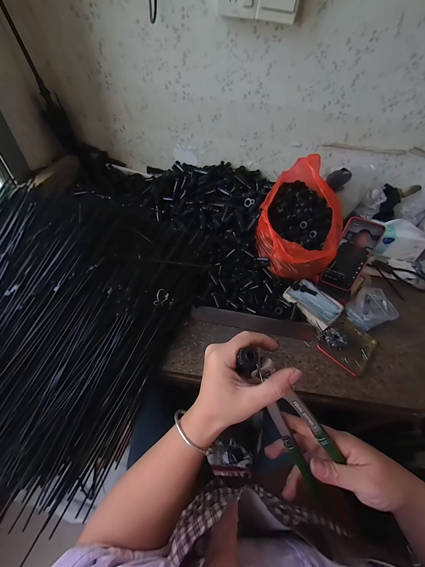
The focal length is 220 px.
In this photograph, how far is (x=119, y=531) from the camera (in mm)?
225

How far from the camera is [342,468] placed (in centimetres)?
22.8

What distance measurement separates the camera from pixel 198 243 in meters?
0.576

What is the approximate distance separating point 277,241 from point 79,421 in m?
0.497

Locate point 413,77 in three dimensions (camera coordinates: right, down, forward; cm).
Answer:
(50.6, -51.7, 56.3)

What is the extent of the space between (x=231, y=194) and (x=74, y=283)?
0.491 metres

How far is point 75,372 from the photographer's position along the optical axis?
1.220ft

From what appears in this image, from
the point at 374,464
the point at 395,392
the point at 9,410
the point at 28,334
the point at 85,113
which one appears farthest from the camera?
the point at 85,113

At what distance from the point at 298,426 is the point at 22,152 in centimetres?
90.0

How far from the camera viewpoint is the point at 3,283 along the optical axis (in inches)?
15.91

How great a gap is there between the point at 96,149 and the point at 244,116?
51.8cm

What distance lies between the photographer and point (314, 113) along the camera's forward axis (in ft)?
2.096

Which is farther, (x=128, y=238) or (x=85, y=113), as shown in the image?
(x=85, y=113)

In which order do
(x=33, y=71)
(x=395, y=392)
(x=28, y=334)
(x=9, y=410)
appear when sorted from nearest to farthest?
1. (x=9, y=410)
2. (x=28, y=334)
3. (x=395, y=392)
4. (x=33, y=71)

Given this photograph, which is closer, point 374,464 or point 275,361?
point 374,464

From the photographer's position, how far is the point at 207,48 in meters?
0.564

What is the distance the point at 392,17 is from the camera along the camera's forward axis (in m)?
0.495

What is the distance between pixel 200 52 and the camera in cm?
57.2

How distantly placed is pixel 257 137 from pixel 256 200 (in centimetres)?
23.2

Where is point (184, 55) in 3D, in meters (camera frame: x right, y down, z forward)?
(-0.072, -0.590, 0.581)

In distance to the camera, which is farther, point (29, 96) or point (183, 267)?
point (29, 96)

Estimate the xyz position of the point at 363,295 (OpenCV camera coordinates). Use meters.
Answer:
(0.390, 0.031, 0.577)

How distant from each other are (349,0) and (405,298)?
0.713 metres
